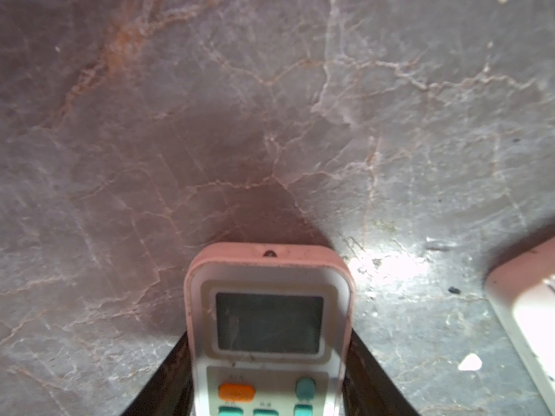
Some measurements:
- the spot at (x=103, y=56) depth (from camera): 0.070 metres
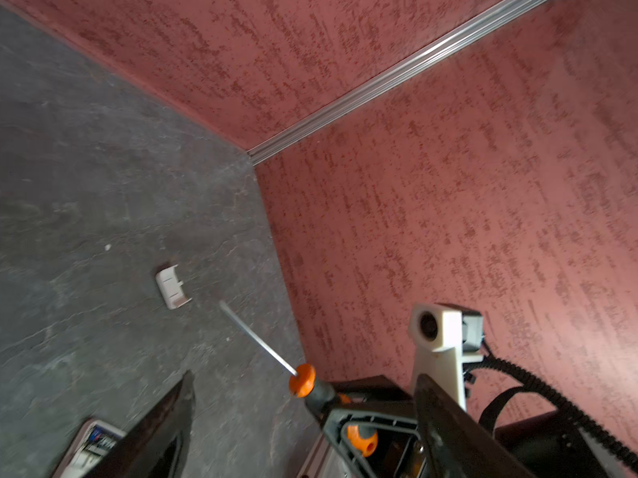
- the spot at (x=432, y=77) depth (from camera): 0.703 metres
